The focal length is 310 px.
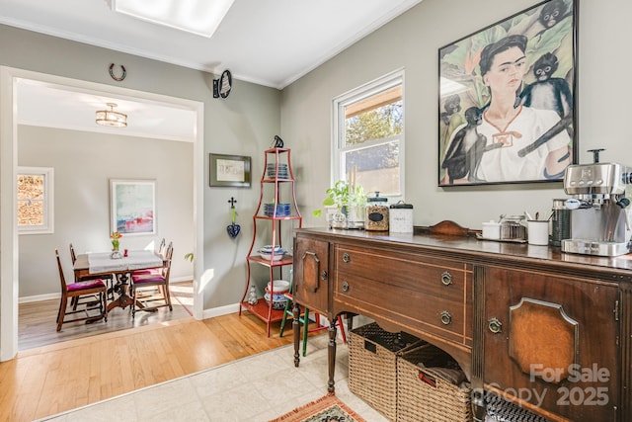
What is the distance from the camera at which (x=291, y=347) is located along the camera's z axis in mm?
2727

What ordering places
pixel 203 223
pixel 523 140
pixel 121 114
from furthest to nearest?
1. pixel 121 114
2. pixel 203 223
3. pixel 523 140

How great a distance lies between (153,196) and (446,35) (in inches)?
208

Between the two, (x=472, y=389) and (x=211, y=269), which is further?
(x=211, y=269)

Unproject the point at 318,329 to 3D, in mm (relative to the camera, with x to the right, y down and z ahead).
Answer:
(23, 1101, 2869)

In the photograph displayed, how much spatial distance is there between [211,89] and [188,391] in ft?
9.54

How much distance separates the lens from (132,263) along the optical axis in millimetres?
3928

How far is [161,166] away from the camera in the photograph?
224 inches

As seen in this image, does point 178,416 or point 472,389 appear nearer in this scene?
point 472,389

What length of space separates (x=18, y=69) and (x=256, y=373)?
3095 mm

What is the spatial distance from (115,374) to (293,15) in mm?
3043

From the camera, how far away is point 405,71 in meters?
2.28

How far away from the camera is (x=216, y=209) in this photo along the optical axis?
3.48 meters

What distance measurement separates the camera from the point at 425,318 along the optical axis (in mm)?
1411

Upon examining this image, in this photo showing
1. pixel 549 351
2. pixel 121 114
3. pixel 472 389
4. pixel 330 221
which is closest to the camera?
pixel 549 351

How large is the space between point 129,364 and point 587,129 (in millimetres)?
3337

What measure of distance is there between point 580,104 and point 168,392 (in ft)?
9.48

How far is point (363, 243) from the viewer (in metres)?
1.73

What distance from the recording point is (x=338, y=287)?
1.92m

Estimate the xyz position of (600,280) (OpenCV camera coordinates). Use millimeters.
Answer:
(838, 203, 908)

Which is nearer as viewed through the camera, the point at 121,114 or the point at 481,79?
the point at 481,79

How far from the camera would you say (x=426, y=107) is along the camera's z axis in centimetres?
215

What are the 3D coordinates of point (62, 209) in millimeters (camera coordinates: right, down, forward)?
(-3975, -31, 4848)
